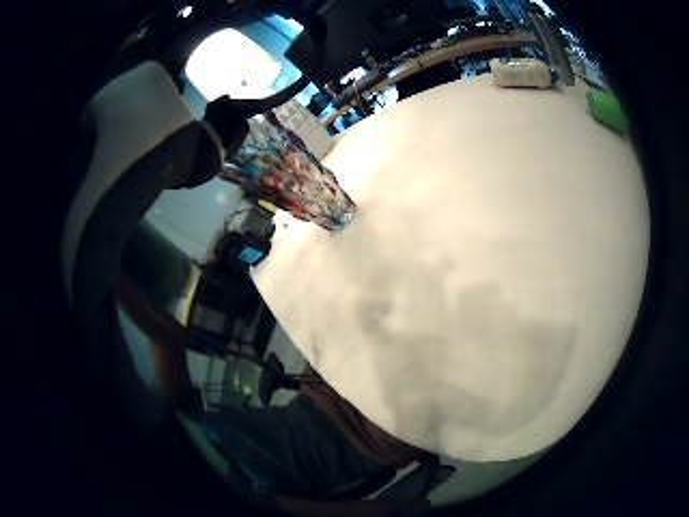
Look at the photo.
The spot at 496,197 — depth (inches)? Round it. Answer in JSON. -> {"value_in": 5}
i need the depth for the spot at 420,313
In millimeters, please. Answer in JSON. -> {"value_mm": 142}
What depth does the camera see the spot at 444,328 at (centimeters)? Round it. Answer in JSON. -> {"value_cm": 12}
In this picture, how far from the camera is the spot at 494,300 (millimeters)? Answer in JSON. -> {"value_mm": 103}
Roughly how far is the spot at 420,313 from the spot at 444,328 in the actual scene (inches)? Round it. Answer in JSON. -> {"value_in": 1}
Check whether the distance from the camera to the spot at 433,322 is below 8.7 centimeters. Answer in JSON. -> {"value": false}
